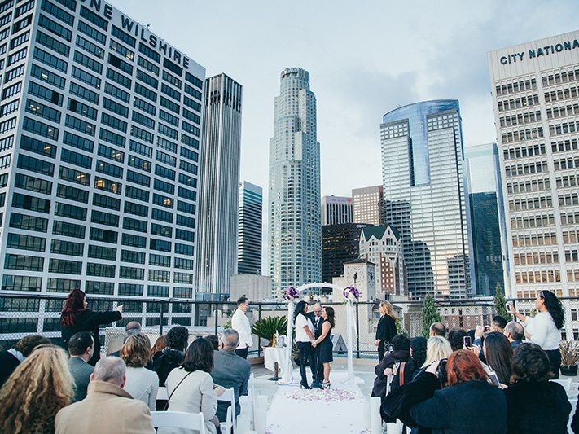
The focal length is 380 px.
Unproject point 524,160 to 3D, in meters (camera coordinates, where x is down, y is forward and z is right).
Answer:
(-10.45, 70.06, 43.69)

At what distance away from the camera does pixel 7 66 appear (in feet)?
191

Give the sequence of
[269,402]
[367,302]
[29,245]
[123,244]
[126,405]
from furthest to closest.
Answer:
[123,244] > [29,245] > [367,302] > [269,402] > [126,405]

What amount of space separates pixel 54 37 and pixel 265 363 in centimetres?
6759

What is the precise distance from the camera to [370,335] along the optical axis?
230ft

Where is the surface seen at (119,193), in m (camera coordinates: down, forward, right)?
(-4.15, 68.86, -29.95)

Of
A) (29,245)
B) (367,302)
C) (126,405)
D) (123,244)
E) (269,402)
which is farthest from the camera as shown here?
(123,244)

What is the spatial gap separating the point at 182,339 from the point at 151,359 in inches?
19.5

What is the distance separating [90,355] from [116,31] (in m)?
78.8

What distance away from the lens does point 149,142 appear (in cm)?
7374

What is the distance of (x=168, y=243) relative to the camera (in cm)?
7589

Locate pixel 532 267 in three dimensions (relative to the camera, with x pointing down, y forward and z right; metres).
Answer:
(9.19, 68.35, 44.14)

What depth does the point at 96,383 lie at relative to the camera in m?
2.87

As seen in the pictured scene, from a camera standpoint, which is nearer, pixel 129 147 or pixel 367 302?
pixel 367 302

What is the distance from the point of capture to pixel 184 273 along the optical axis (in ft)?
258

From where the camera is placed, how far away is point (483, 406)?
2.83 m

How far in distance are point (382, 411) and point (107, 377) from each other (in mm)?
2469

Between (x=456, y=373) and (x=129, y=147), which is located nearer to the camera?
(x=456, y=373)

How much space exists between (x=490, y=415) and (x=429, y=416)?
44 centimetres

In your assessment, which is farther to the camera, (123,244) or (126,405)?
(123,244)

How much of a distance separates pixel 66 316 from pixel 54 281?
61488mm

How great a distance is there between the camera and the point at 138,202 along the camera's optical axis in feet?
235

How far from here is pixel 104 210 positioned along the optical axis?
219 ft
